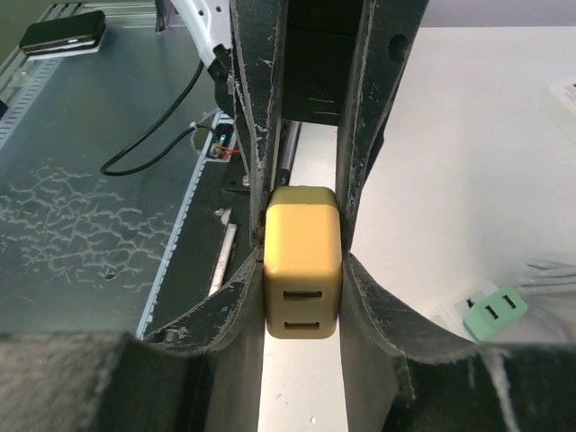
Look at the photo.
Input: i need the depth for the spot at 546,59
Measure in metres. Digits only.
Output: 0.53
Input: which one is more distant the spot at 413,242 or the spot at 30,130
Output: spot at 30,130
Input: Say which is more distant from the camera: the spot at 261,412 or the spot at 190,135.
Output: spot at 190,135
